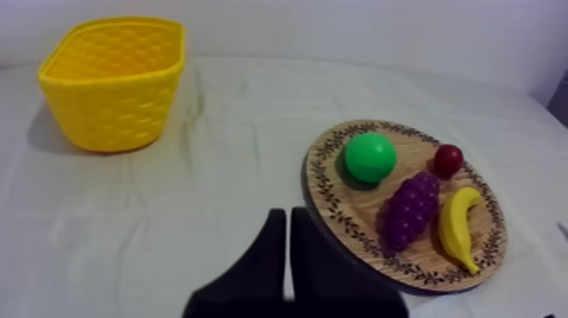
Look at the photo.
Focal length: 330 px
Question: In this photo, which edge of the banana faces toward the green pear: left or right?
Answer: left

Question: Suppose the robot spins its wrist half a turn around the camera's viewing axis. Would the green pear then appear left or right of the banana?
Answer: right

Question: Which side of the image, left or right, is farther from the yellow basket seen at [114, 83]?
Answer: right

